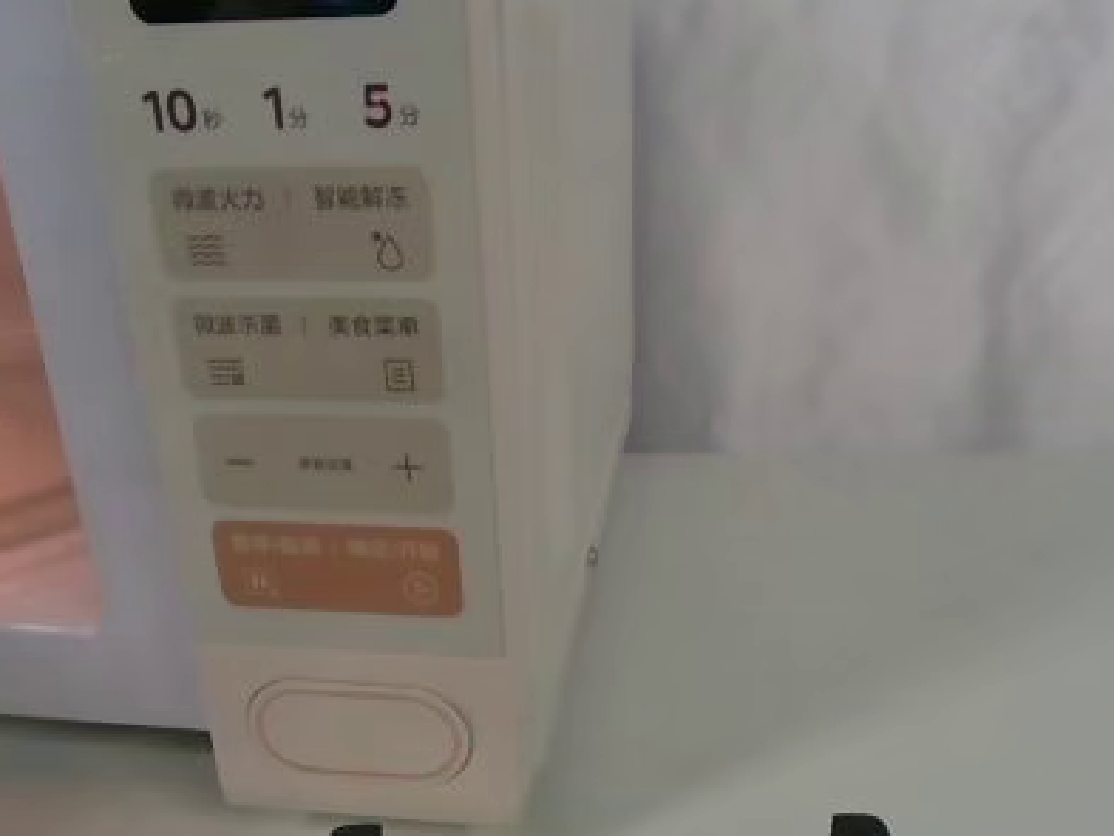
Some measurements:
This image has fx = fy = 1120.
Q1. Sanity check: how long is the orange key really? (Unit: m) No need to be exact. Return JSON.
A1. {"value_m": 0.06}

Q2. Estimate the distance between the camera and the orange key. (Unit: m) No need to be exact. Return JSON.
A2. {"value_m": 0.26}

